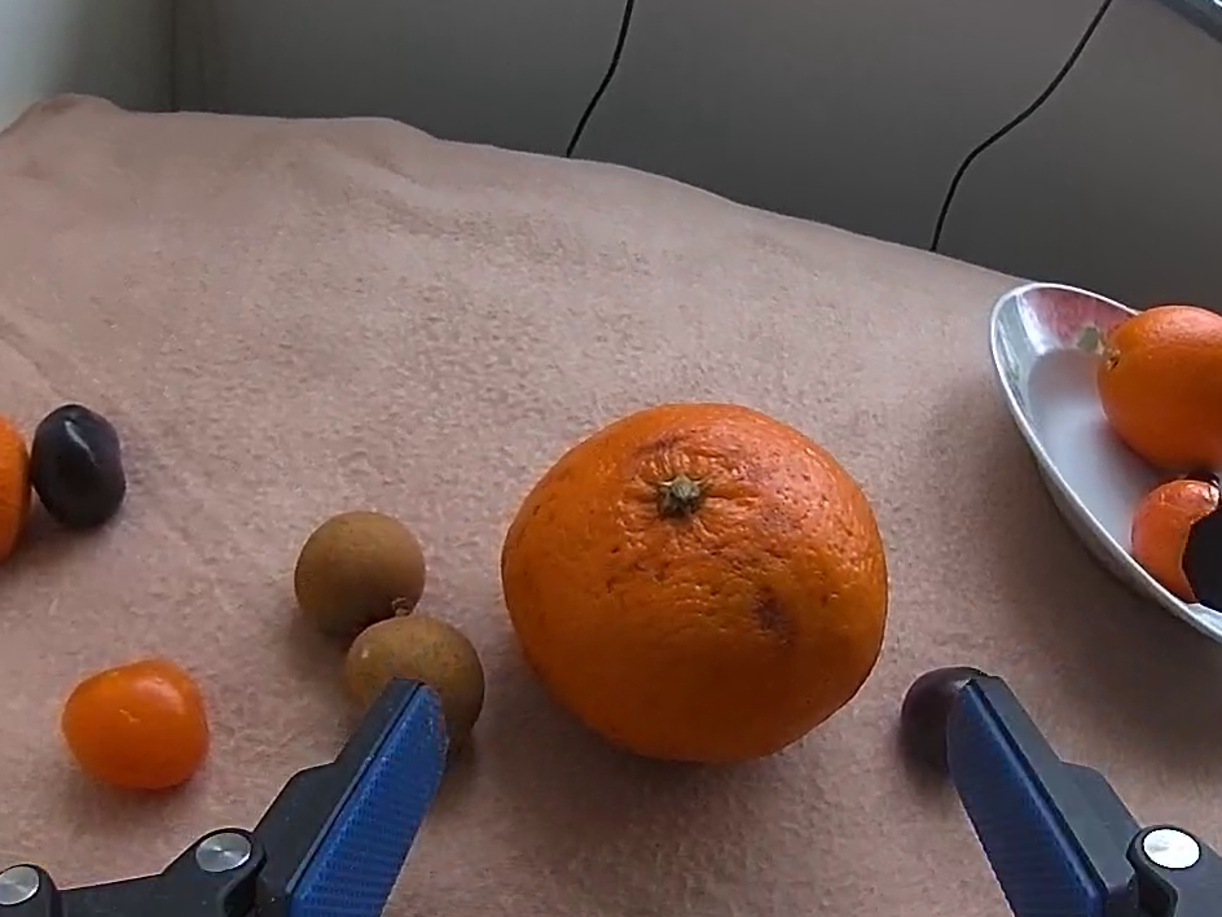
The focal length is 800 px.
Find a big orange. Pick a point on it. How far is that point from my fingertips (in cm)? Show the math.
Where the fingertips would meet: at (696, 684), depth ≈ 13.1 cm
Big orange: at (694, 571), depth ≈ 12.5 cm
Forward = object depth - fingertip depth = 12.5 - 13.1 = -0.6 cm
Right of the fingertips ≈ 0.0 cm
Down from the fingertips ≈ -2.0 cm
Total distance = sqrt(forward^2 + right^2 + down^2) = sqrt((-0.6)^2 + 0.0^2 + (-2.0)^2) = 2.1 cm
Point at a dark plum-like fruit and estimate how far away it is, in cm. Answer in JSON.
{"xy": [75, 453], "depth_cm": 13.4}
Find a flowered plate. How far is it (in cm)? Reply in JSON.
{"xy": [1046, 330], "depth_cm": 28.2}
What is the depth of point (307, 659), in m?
0.142
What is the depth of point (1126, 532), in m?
0.244
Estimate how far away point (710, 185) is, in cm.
45.3
